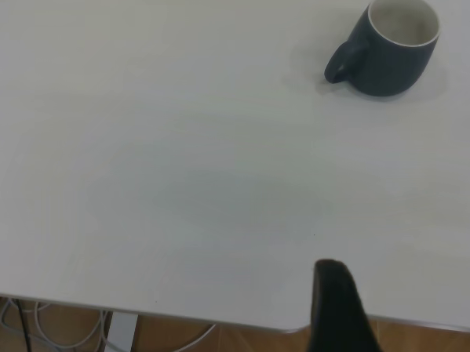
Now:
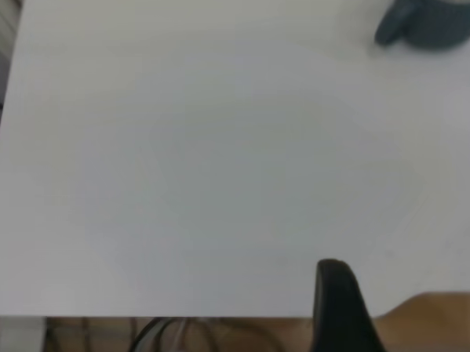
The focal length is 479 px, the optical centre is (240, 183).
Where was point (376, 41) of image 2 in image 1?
[323, 81]
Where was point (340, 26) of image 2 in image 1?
[293, 63]
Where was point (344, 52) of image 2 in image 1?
[294, 85]
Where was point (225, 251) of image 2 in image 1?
[153, 245]
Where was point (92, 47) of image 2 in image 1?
[55, 36]
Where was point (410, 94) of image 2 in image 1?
[348, 130]
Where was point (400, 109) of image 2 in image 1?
[338, 141]
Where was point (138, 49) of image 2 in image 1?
[100, 46]
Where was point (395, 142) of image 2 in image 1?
[330, 169]
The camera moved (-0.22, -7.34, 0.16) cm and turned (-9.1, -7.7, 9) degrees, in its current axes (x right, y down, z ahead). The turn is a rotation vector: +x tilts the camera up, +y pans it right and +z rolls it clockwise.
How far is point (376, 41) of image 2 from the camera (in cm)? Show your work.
In image 1: (323, 81)
Lens distortion: small
Without the rotation = (323, 81) rotated by (9.1, 7.7, -9) degrees = (372, -25)
Parallax in y = -25 - 41 = -66 px
Pixels from centre = -25 - 183 = -208 px
Depth = (focal length · move down - pixels from centre · move ahead) / parallax = (479 · (-7.34) - (-208) · 0.16) / (-66) = (-3515.86 - (-33.28)) / (-66) = -3482.58 / (-66) = 52.8 cm
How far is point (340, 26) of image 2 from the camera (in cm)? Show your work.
In image 1: (293, 63)
Lens distortion: small
Without the rotation = (293, 63) rotated by (9.1, 7.7, -9) degrees = (337, -38)
Parallax in y = -38 - 26 = -64 px
Pixels from centre = -38 - 183 = -221 px
Depth = (focal length · move down - pixels from centre · move ahead) / parallax = (479 · (-7.34) - (-221) · 0.16) / (-64) = (-3515.86 - (-35.36)) / (-64) = -3480.5 / (-64) = 54.4 cm
